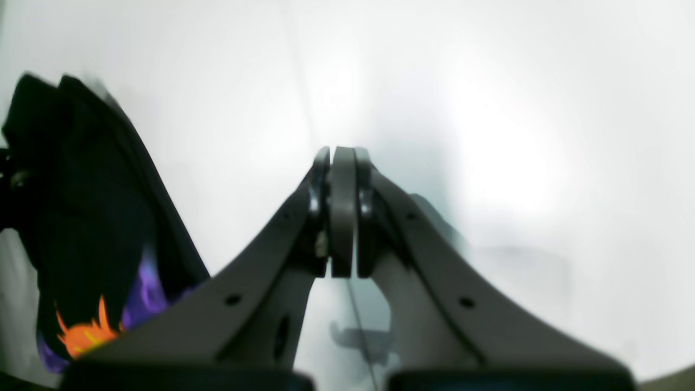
1. What's the camera's distance to the point at (655, 283)?
A. 15 cm
B. 23 cm
C. 10 cm
A
2. Find which of the point at (645, 212) and the point at (319, 362) lies farther from the camera.
A. the point at (319, 362)
B. the point at (645, 212)
A
3. Tell me how far into the scene the point at (608, 130) sits, measured from the camera.
A. 15 cm
B. 2 cm
C. 3 cm
D. 7 cm
A
4. What distance separates the point at (445, 121) from the camera?
A. 6 cm
B. 10 cm
C. 3 cm
D. 18 cm
D
5. Depth to the point at (387, 80), please.
A. 19 cm
B. 10 cm
A
